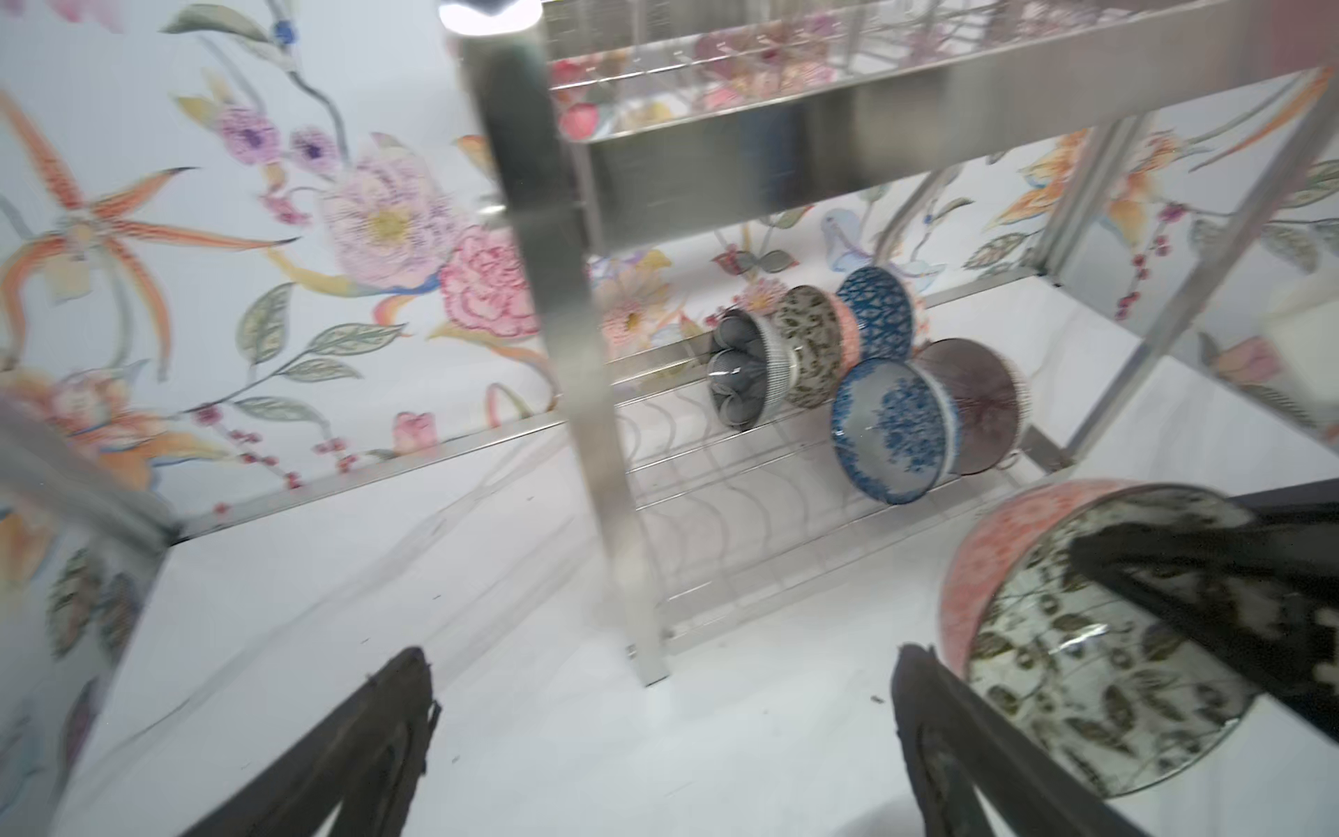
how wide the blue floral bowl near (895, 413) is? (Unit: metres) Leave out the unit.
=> 0.117
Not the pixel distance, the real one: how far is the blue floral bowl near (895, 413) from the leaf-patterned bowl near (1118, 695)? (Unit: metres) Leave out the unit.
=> 0.267
